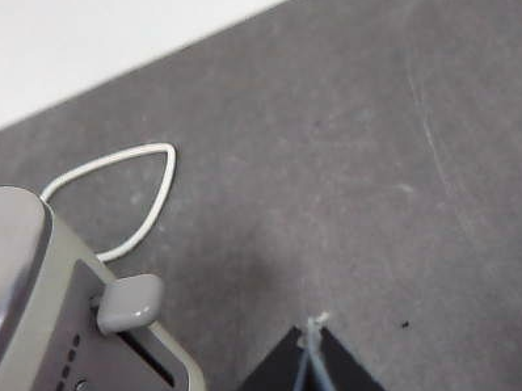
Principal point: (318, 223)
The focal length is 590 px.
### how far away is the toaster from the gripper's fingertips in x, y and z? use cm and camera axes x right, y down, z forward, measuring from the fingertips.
(-11.3, 2.3, 9.6)

